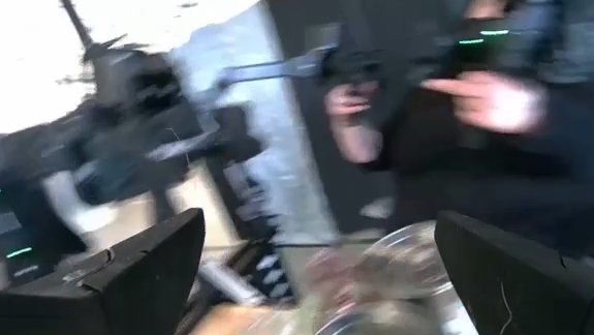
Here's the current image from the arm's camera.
(1) Compute the depth of the point at (183, 171) in camera coordinates.
Solution: Its depth is about 32.0 cm.
(2) Which one is more distant from the lens: the point at (257, 54) or the point at (431, 321)?
Solution: The point at (257, 54) is further away.
(3) Let me know how far beyond the point at (8, 172) the point at (245, 25) sits along the viewing direction.
Solution: Looks like 187.5 cm.
(4) How much distance lies between the point at (8, 172) and the point at (257, 54), point to point?
Solution: They're about 208.4 cm apart.
(5) Compute the depth of the point at (341, 166) in camera coordinates.
Solution: It's roughly 255.4 cm from the lens.
(6) I want to know how far the point at (245, 25) is from the point at (139, 248).
Solution: approx 237.5 cm
(7) What's the spatial distance between the point at (431, 321) and the point at (183, 171)?
Solution: That's roughly 24.2 cm.
(8) How far is the point at (139, 248) from where the picture was taken?
Solution: Depth: 7.5 cm.
